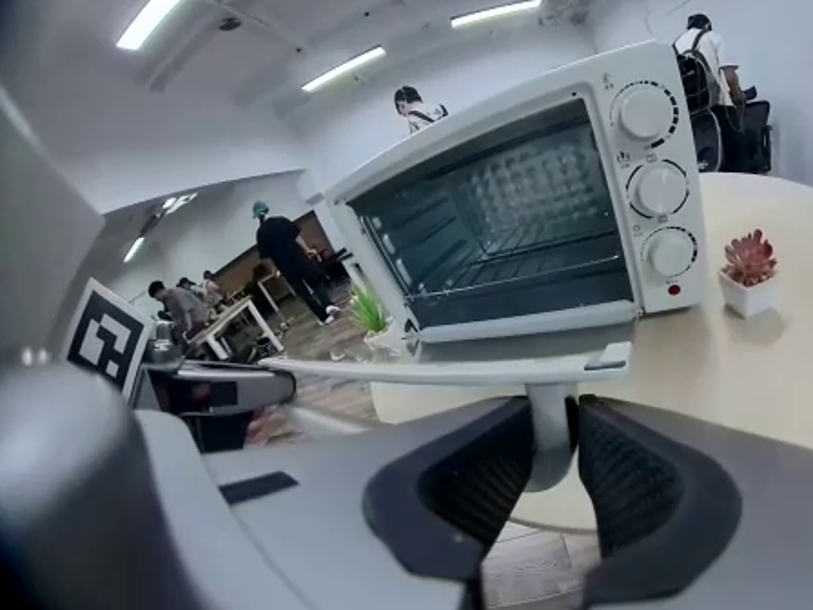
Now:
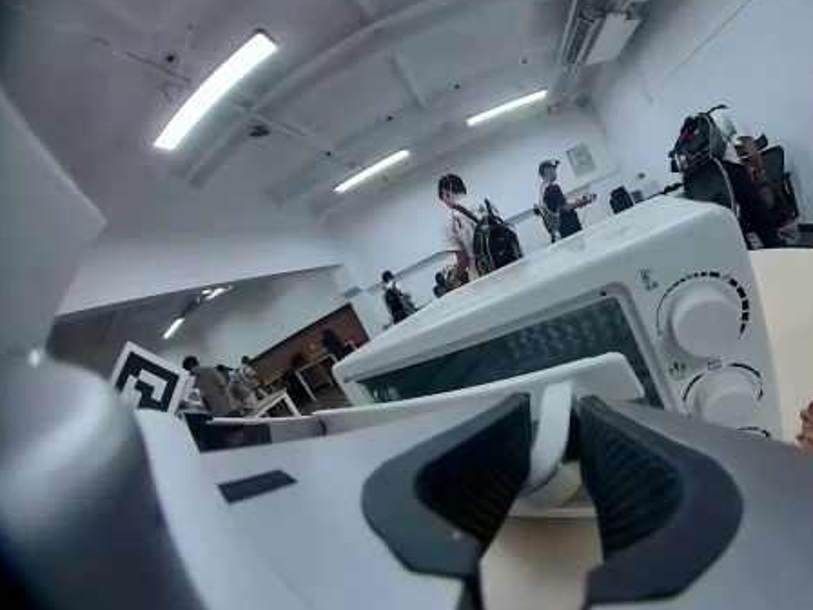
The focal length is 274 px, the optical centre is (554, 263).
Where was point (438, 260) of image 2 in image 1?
hidden
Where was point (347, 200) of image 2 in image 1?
[314, 101]
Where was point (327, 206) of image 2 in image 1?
[293, 106]
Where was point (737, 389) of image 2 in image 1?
[667, 178]
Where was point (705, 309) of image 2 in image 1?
[643, 100]
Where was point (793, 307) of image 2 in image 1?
[738, 209]
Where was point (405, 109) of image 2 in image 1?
[385, 5]
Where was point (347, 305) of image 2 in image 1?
[310, 213]
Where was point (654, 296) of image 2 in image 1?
[608, 93]
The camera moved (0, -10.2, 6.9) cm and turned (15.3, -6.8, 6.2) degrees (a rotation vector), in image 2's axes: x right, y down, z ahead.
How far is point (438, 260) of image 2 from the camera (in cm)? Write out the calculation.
In image 1: hidden, so can't triangulate
Depth by eye ≈ 454.3 cm
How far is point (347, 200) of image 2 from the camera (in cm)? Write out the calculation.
In image 1: (314, 101)
Lens distortion: too large to triangulate
Depth by eye ≈ 426.6 cm
